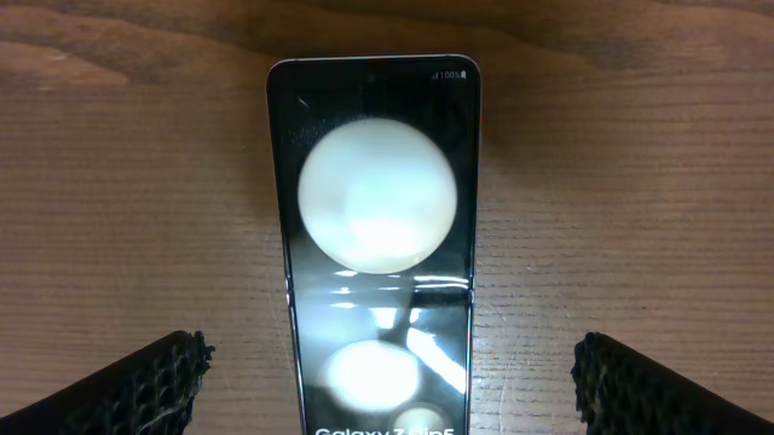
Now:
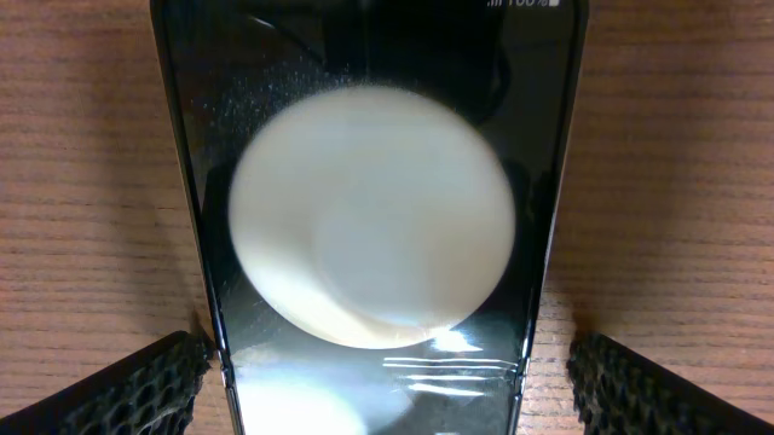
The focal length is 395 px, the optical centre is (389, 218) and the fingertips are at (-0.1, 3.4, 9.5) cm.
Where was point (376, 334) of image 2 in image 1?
[382, 264]
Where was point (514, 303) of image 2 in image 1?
[461, 243]
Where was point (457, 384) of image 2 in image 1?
[432, 297]
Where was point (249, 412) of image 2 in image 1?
[302, 324]
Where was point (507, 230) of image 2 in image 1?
[452, 196]
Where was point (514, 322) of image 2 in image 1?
[463, 254]
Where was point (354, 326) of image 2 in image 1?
[368, 259]
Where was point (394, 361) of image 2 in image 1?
[393, 282]
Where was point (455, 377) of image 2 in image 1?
[430, 292]
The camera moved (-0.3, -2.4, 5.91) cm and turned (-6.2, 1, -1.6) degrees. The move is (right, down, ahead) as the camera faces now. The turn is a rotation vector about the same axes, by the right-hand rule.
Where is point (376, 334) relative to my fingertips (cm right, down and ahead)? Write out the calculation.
In image 1: (382, 264)
Lens distortion: small
With the camera's turn undone = (382, 264) rotated by (6.2, -1, 1.6) degrees = (374, 221)
Parallax in y = 221 − 334 = -113 px
Pixels from centre = 221 − 218 = 3 px
Depth = (focal length × move down − pixels from centre × move ahead) / parallax = (395 × (-2.4) − 3 × 5.91) / (-113) = (-948 − 17.73) / (-113) = -965.73 / (-113) = 8.5 cm
Right of the camera = (x − centre x) × depth / focal length = (376 − 389) × 8.5 / 395 = -0.3 cm
Down from the camera = (y − centre y) × depth / focal length = (334 − 218) × 8.5 / 395 = 2.5 cm
Offset = (right, down, depth) − fingertips = (-0.3, 2.5, 8.5) − (-0.1, 3.4, 9.5) = (-0.2, -0.9, -1.0) cm
Between the fingers? maybe
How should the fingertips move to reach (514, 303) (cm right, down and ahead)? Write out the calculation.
In image 1: (461, 243)
Lens distortion: small
With the camera's turn undone = (461, 243) rotated by (6.2, -1, 1.6) degrees = (454, 202)
Parallax in y = 202 − 303 = -101 px
Pixels from centre = 202 − 218 = -16 px
Depth = (focal length × move down − pixels from centre × move ahead) / parallax = (395 × (-2.4) − (-16) × 5.91) / (-101) = (-948 − (-94.56)) / (-101) = -853.44 / (-101) = 8.4 cm
Right of the camera = (x − centre x) × depth / focal length = (514 − 389) × 8.4 / 395 = 2.7 cm
Down from the camera = (y − centre y) × depth / focal length = (303 − 218) × 8.4 / 395 = 1.8 cm
Offset = (right, down, depth) − fingertips = (2.7, 1.8, 8.4) − (-0.1, 3.4, 9.5) = (2.8, -1.6, -1.1) cm
Between the fingers? no
